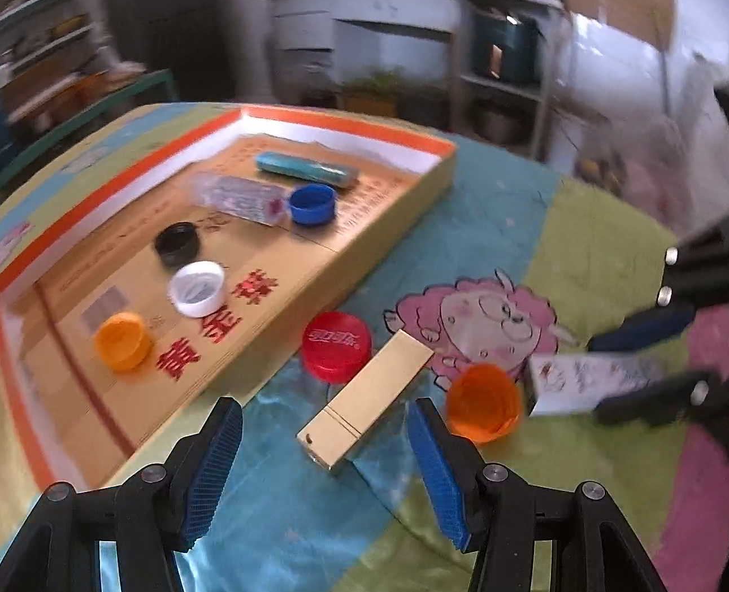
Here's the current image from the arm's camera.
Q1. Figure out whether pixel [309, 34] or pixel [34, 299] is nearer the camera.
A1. pixel [34, 299]

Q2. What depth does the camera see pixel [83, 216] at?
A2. 21.2 cm

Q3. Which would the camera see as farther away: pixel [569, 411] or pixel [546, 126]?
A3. pixel [546, 126]

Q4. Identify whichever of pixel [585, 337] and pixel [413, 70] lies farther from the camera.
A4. pixel [413, 70]

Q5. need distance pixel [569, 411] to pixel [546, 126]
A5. 127.9 cm

